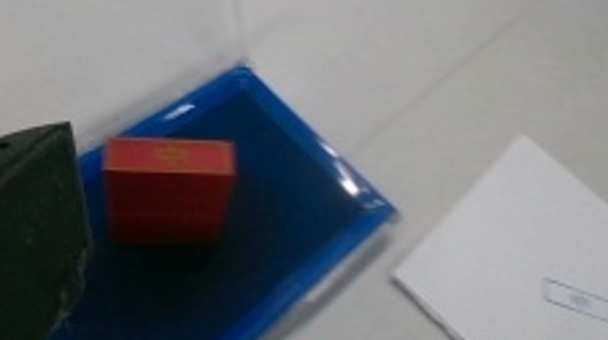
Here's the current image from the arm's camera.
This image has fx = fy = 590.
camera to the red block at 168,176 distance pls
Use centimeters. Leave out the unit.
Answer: 15.0
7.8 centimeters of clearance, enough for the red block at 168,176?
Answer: yep
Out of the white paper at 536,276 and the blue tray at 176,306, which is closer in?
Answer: blue tray
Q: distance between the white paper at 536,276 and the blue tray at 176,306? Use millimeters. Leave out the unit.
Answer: 140
